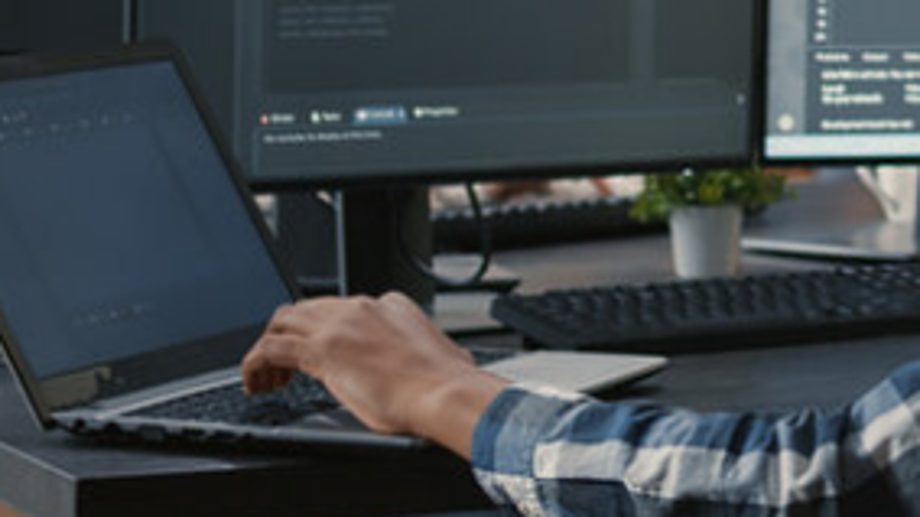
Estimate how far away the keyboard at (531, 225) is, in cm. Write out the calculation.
Opposite edges: (431, 240), (659, 221)
Actual size ≈ 19.2 cm
Apparent size = √((659 − 431)² + (240 − 221)²) = 229 px
Focal length ≈ 3250 px
Distance = focal length × actual size ÷ apparent size = 3250 × 19.2 ÷ 229 = 272.5 cm
